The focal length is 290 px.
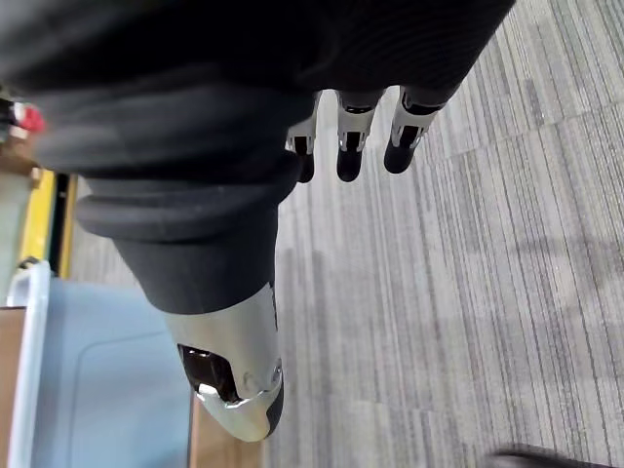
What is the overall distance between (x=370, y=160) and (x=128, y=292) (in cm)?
58.2

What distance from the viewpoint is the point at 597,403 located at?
1.246 ft

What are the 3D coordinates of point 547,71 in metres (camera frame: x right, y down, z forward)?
(0.386, -0.276, 0.467)

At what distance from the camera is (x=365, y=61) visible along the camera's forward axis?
0.061 m

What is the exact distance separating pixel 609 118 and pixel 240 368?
599 millimetres

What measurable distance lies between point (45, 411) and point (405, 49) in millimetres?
653

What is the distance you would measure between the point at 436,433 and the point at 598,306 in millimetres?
311

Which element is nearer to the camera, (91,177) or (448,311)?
(91,177)

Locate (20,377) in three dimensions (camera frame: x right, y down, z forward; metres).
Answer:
(-0.422, 0.198, 0.427)

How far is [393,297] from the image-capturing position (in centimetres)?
57.7

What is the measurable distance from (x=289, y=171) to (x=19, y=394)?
0.598 m

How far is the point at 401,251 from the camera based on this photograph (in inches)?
22.83

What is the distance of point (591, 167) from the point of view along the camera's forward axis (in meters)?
0.420

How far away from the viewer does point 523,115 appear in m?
0.482

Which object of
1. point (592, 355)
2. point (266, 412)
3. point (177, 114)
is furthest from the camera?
point (592, 355)

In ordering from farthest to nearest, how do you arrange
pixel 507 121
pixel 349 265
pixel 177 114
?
pixel 349 265 → pixel 507 121 → pixel 177 114

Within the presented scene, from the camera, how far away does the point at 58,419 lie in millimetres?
463

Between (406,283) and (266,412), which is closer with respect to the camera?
(266,412)

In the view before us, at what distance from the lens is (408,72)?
0.227 feet

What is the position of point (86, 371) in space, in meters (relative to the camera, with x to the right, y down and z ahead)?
(-0.380, 0.221, 0.507)

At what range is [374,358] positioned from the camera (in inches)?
23.04

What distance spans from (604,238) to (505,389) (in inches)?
10.09

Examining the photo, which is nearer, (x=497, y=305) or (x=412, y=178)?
(x=497, y=305)
